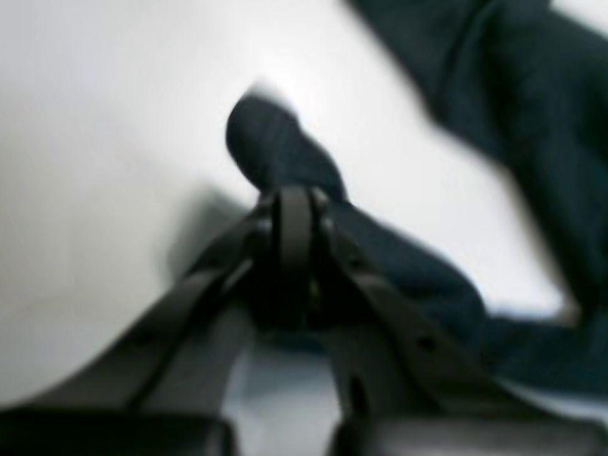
Query: Can you tell me whether point x=204, y=25 or point x=94, y=325 is closer to the camera?
Result: Point x=94, y=325
Query: Now find how far point x=204, y=25 is from point x=265, y=108. In centimetres, please.
Result: 6.5 cm
Query: Tell me which of point x=304, y=138 and point x=12, y=244 sits nearer to the lens.
Result: Point x=12, y=244
Query: does point x=389, y=380 exceed 3 cm in distance from the camera
Write 1 for yes and 0 for no.
Result: 1
